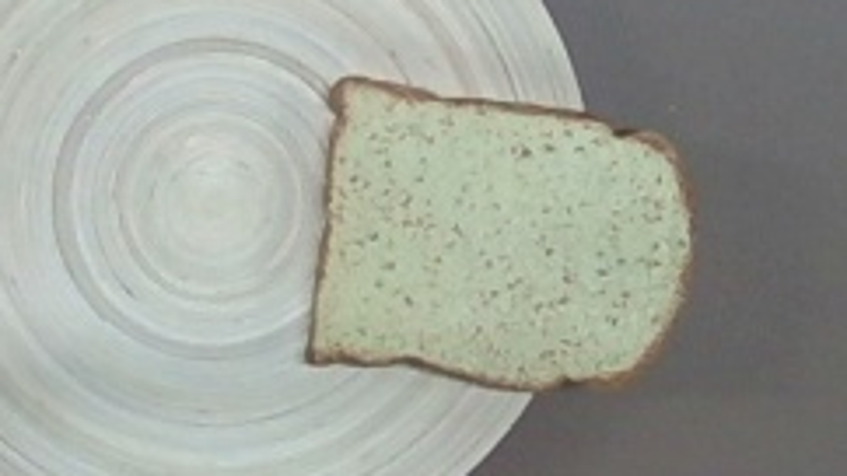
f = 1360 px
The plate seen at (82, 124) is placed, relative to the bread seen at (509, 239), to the left in this shot.
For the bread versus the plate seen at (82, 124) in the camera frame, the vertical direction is down.
